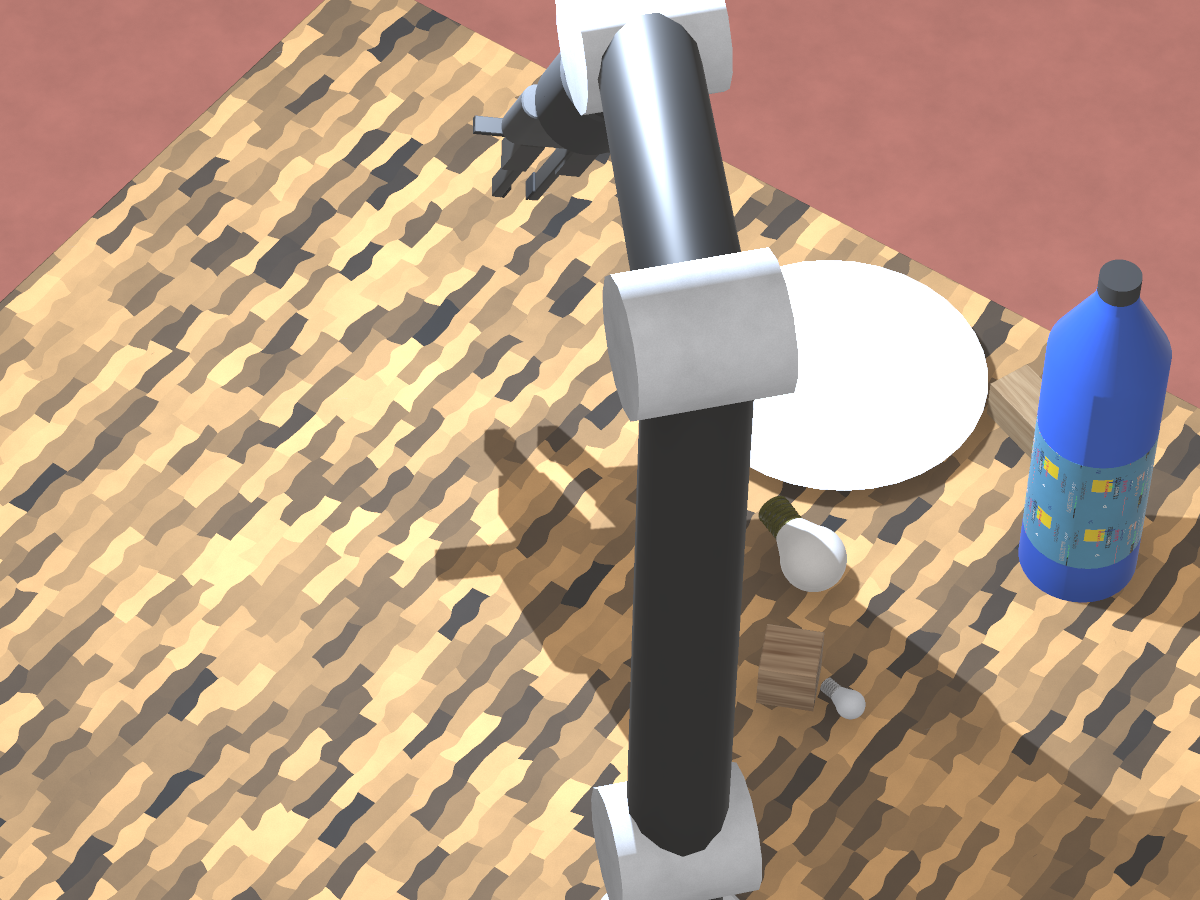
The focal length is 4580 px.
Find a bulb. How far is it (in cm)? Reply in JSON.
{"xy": [844, 699], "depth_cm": 329.4}
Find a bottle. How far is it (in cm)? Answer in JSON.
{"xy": [1095, 441], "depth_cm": 323.9}
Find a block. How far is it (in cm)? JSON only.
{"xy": [790, 667], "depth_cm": 328.4}
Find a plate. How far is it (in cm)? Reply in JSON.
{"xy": [869, 381], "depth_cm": 350.9}
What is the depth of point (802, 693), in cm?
329.6
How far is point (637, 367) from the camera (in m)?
2.623
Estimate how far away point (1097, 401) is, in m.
3.207
